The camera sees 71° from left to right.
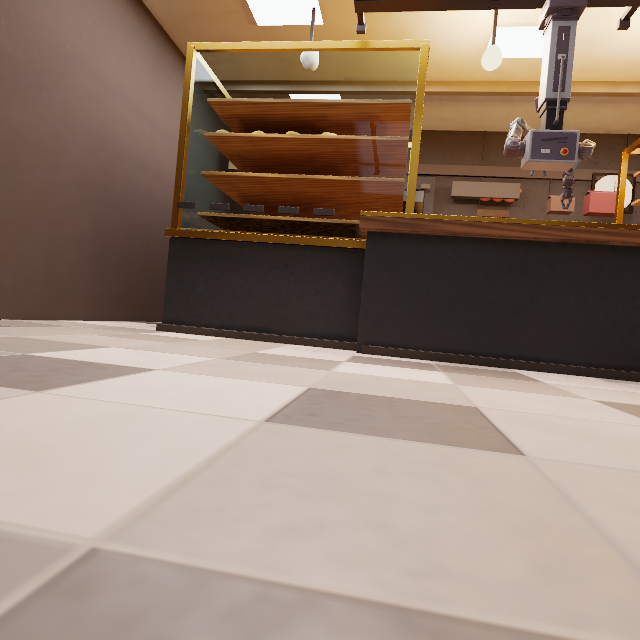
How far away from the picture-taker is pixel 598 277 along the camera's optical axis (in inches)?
112.52

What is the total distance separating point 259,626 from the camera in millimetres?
305

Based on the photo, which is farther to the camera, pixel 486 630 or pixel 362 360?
pixel 362 360

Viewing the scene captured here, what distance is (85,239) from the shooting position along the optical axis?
13.192 ft

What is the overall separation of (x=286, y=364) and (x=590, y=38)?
15.896 ft

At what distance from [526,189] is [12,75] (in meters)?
6.27

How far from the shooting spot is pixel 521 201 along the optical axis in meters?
6.63

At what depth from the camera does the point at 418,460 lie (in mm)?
719

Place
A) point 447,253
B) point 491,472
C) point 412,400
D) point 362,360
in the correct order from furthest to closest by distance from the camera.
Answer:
point 447,253, point 362,360, point 412,400, point 491,472

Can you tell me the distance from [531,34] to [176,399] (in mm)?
5195

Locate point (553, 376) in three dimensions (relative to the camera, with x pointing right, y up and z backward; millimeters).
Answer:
(1374, -332, -2635)

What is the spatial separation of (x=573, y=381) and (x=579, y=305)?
2.256 ft

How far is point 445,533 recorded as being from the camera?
0.47m

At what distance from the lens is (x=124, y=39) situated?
430.3cm

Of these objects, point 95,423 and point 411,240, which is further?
point 411,240

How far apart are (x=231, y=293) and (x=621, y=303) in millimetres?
2695

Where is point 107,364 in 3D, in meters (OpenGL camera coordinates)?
(-0.699, -0.146, -1.472)

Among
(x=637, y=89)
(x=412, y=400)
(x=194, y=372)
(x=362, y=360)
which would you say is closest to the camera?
(x=412, y=400)

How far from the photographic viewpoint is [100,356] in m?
1.66

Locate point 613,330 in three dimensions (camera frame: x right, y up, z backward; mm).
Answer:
(1861, -67, -2840)

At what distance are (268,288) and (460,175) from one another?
4536mm

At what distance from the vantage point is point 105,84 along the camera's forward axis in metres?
4.10

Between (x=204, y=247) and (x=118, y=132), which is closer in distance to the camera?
(x=204, y=247)
